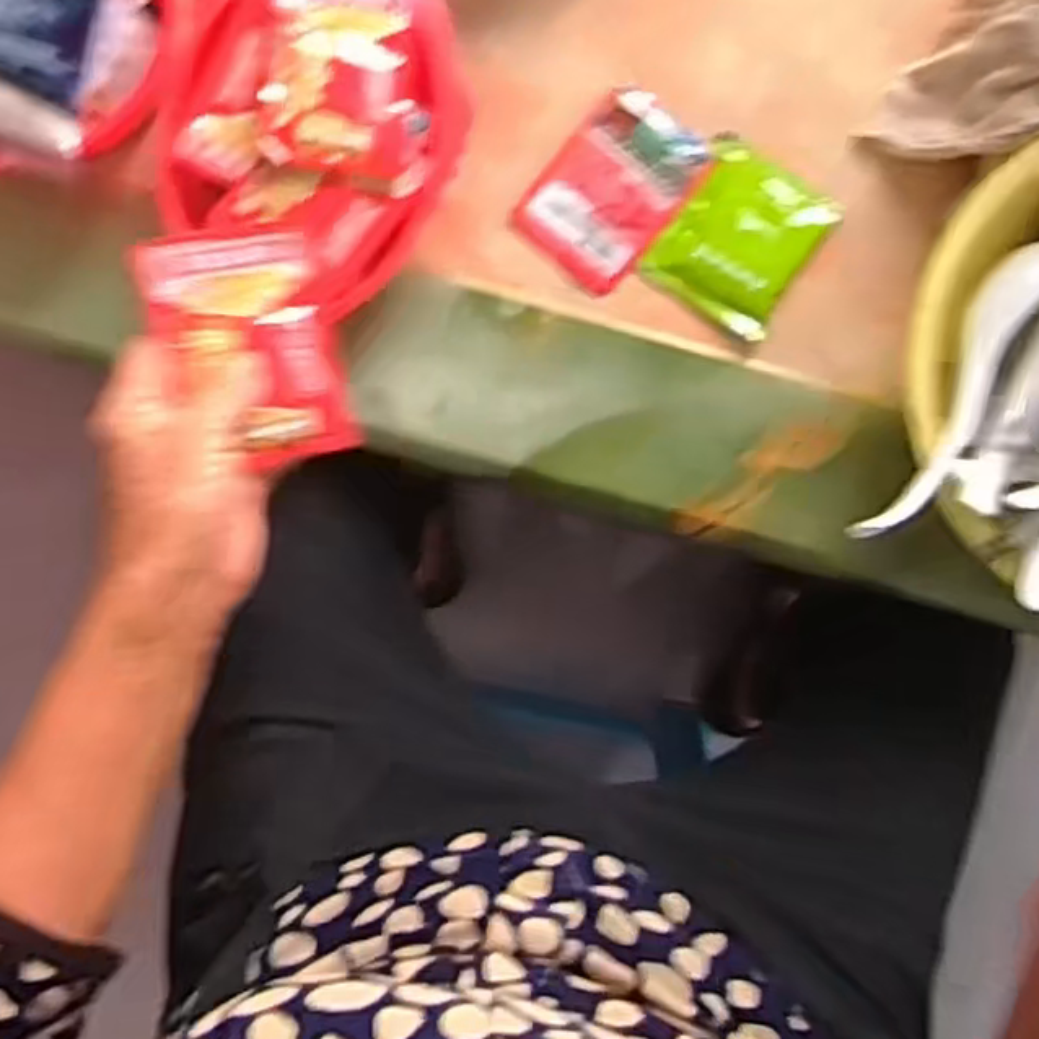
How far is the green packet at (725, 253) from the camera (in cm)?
56.7
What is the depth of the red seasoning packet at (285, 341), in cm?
44.8
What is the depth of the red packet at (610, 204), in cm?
56.8
